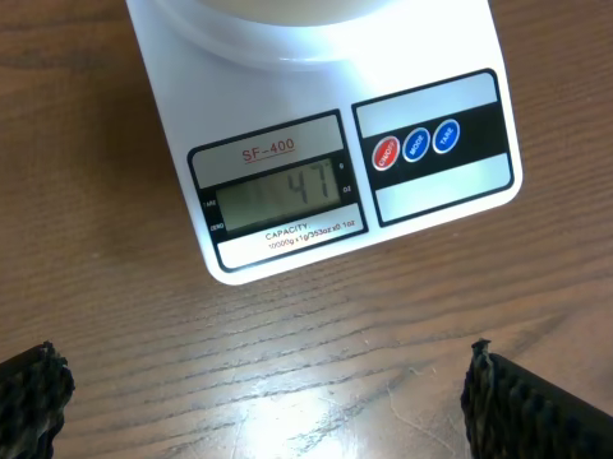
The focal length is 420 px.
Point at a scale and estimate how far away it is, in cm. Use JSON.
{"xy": [179, 77], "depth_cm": 16.6}
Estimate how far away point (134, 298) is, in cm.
19.0
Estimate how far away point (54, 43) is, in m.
0.185
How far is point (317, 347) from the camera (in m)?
0.198
